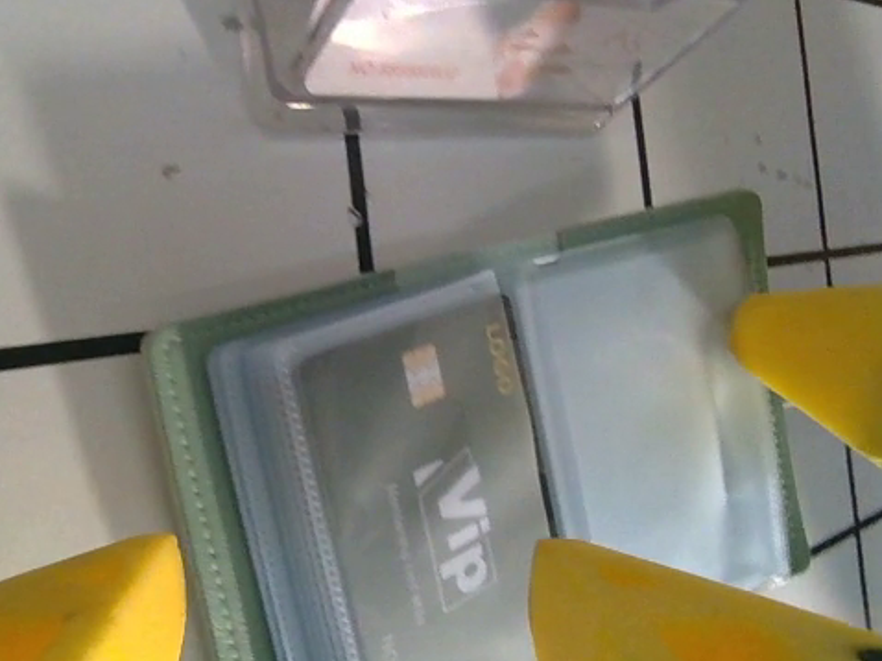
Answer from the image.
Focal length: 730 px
the grey credit card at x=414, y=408 lateral displacement from the gripper axis	Right: 13 millimetres.
the grey credit card range from camera	151 millimetres.
